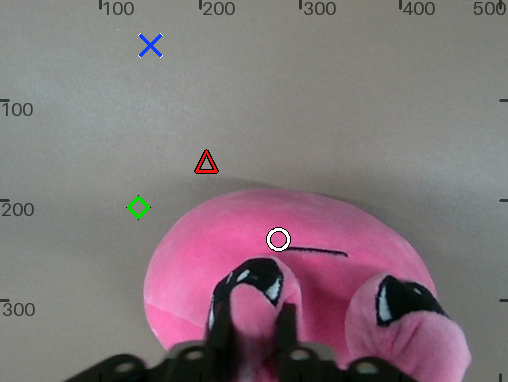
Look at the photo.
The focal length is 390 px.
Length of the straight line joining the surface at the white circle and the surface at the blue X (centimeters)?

Approximately 19.8 cm.

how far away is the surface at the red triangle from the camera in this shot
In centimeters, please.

It's 31.9 cm away.

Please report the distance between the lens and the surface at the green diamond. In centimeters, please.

Estimated at 32.5 cm.

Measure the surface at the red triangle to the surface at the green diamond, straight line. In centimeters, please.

approx 6.7 cm

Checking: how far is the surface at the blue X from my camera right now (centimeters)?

Looks like 31.1 cm.

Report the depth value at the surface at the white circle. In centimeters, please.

Around 20.2 cm.

